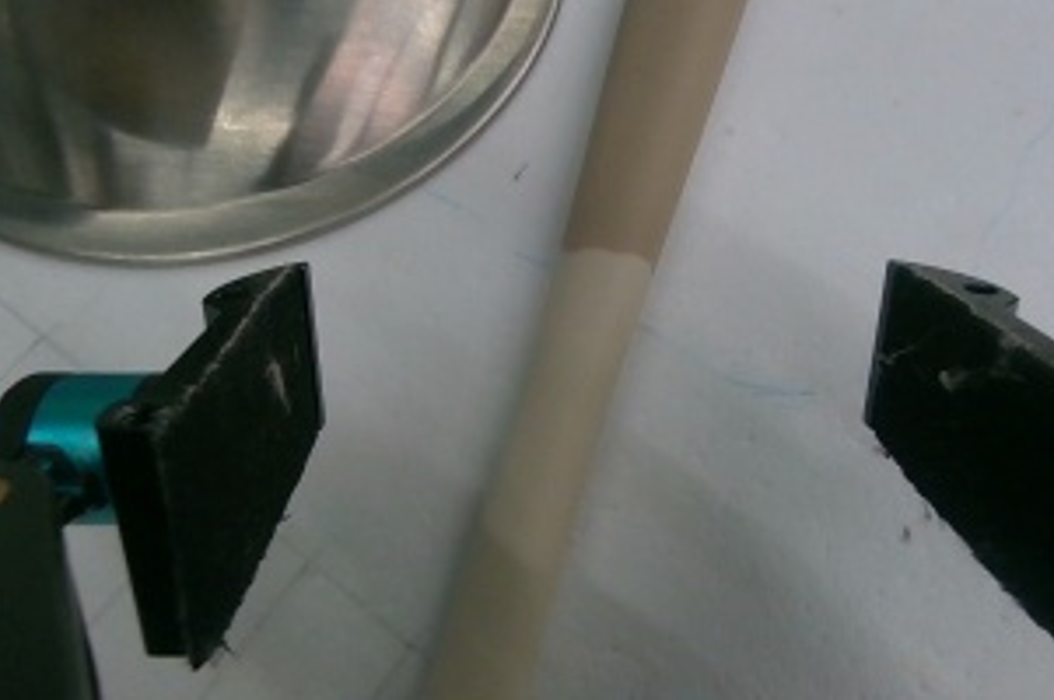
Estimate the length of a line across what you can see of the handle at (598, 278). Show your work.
Real size ≈ 1.4 cm
Endpoints: (559, 266), (646, 293)
Apparent size = √((646 - 559)² + (293 - 266)²) = 91 px
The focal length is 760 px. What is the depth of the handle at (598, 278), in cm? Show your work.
Depth = focal length · real size / apparent size = 760 · 1.4 / 91 = 11.7 cm
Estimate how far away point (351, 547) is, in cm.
11.2
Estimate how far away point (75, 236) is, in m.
0.13
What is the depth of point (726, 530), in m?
0.11
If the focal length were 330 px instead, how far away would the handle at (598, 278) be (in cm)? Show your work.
Depth = focal length · real size / apparent size = 330 · 1.4 / 91 = 5.1 cm
